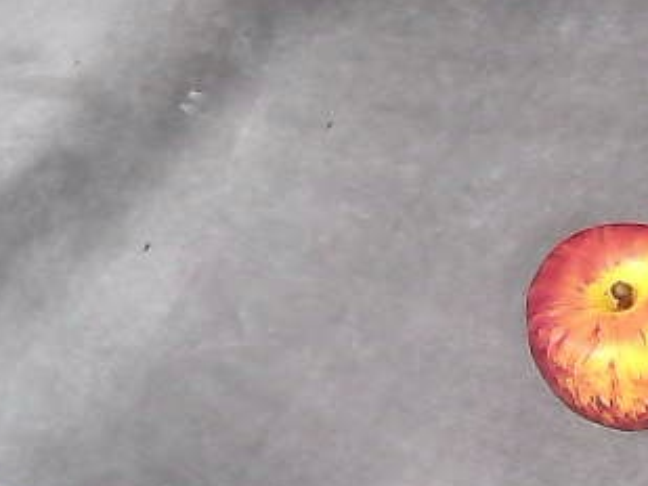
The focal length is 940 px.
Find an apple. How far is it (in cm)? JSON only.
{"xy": [625, 325], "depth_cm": 32.6}
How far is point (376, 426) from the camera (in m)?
0.420
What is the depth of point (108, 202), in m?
0.557
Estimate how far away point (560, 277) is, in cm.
34.4
